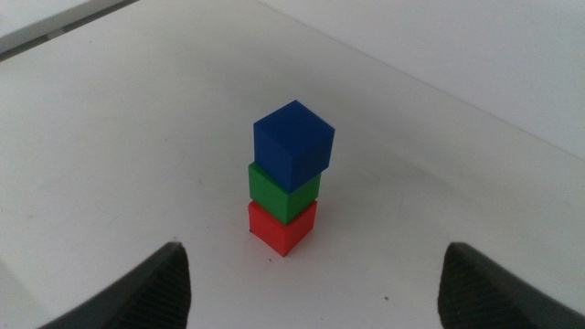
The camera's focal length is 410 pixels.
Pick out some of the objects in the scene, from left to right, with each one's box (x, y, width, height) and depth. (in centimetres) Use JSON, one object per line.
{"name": "green cube", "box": [249, 163, 72, 62], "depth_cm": 36.8}
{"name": "red cube", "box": [249, 201, 68, 56], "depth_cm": 40.7}
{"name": "blue cube", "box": [253, 101, 82, 92], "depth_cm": 32.3}

